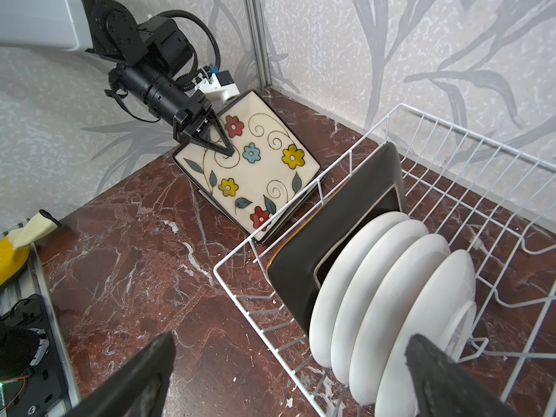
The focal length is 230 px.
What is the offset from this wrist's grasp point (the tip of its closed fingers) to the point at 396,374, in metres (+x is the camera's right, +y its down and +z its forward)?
(0.098, 0.080, 0.099)

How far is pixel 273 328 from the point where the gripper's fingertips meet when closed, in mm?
303

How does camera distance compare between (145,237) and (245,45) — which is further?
(245,45)

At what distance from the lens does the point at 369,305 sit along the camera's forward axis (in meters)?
0.209

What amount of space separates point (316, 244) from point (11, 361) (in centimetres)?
46.6

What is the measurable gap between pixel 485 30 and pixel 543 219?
0.324 meters

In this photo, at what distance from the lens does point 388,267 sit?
21.7cm

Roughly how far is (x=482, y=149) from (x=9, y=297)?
0.941m

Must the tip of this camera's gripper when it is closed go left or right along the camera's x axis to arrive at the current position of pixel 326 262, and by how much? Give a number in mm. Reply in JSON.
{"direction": "right", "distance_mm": 44}

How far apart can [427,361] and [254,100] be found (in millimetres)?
477

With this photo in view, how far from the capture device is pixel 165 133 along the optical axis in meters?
0.685

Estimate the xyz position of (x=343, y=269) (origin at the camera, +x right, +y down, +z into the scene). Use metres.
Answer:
(0.063, 0.055, 0.222)

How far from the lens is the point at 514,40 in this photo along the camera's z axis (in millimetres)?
332

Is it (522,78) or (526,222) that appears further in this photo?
(526,222)

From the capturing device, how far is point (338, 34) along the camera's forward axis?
52.8cm

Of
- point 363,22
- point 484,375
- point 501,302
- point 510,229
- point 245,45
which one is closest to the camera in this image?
point 484,375

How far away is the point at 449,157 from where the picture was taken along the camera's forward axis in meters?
0.491

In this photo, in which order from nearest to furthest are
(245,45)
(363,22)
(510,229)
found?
1. (510,229)
2. (363,22)
3. (245,45)

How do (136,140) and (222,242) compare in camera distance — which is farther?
(136,140)

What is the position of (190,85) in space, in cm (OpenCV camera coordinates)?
(-15.2, -20.3, 42.1)

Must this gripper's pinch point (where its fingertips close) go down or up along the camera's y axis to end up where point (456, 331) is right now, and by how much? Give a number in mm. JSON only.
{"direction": "down", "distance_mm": 58}

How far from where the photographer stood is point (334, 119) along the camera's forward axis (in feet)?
2.126

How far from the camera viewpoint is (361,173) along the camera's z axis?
239mm

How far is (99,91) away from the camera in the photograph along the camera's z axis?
539mm

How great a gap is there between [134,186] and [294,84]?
20.65 inches

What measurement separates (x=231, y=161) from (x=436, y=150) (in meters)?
0.444

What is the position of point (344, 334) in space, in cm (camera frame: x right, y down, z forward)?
(6.3, 11.0, 21.6)
